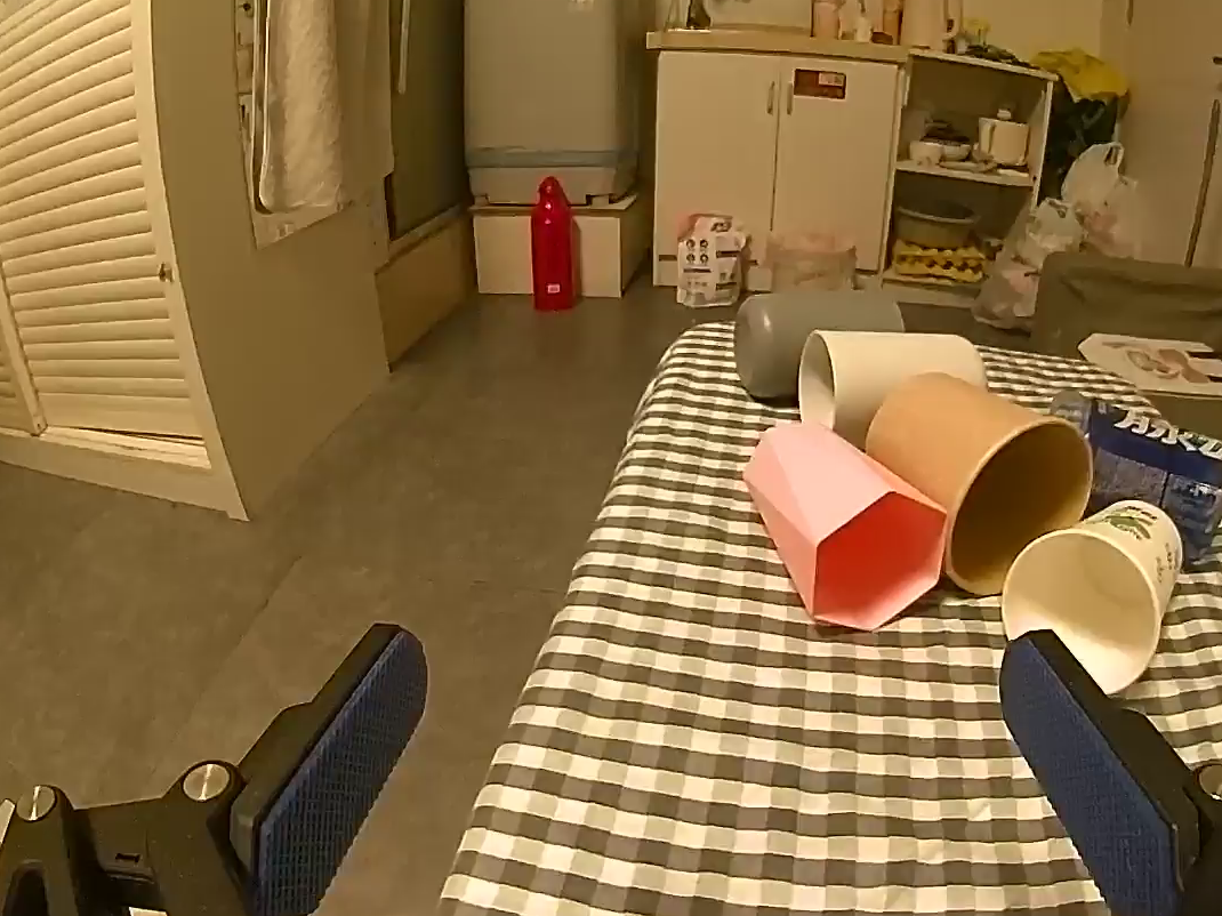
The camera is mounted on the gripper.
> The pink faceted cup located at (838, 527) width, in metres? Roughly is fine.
0.06 m
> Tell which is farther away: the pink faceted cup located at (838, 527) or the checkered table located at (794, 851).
the pink faceted cup
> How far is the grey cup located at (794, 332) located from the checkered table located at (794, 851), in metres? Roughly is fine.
0.31 m
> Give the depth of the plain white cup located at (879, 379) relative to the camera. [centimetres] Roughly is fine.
37 cm
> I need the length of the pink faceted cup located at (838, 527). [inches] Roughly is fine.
4 in
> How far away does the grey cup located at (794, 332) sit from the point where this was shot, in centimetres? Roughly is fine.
43 cm
